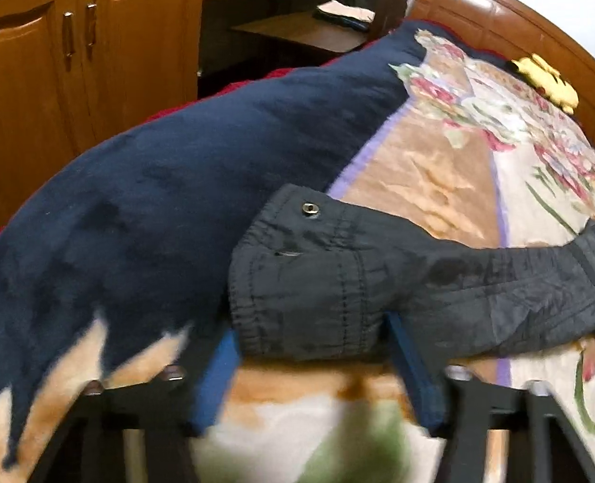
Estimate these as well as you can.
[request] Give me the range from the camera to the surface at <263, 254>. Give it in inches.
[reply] Its depth is about 4.5 in.
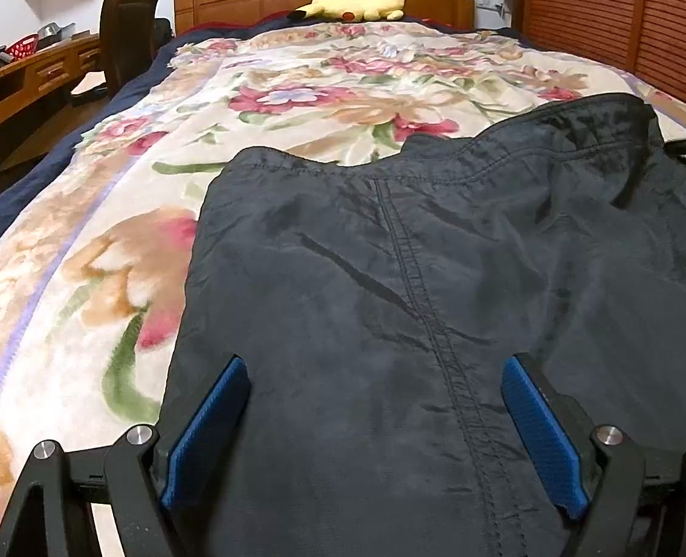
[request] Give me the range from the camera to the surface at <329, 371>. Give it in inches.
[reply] Its depth is about 5.0 in.
